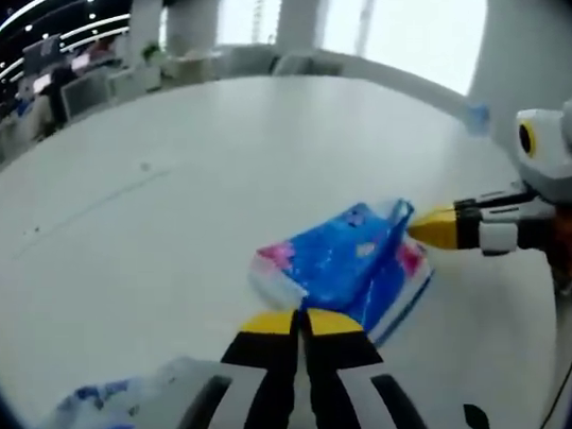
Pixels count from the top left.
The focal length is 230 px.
between the tabletop at x=193, y=187 and the blue pack at x=345, y=263 which is further from camera
Tell me briefly.

The tabletop is more distant.

Distance from camera to point x=319, y=315: does it exceed 160 mm?

No.

distance from camera to point x=297, y=303 (millimeters)? No need to be exact. Tell me briefly.

Somewhere near 129 mm.

Give the 3D distance separating point x=168, y=370 and the tabletop at x=193, y=187. Measure in millimeters. No need to be exact. Tell me briefly.

Best guess: 192 mm.

